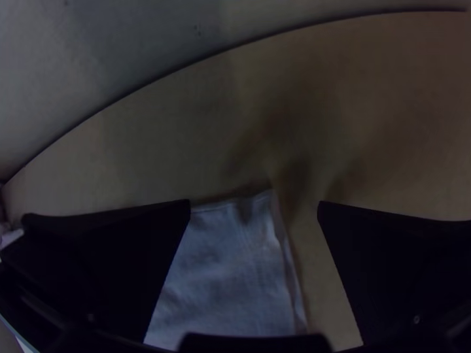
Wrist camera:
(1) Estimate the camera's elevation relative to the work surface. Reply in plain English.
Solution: The lens's height over the work surface is 0.125 meters.
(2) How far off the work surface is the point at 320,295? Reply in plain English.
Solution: Measured up from the work surface, the point at 320,295 is at 0.000 meters.
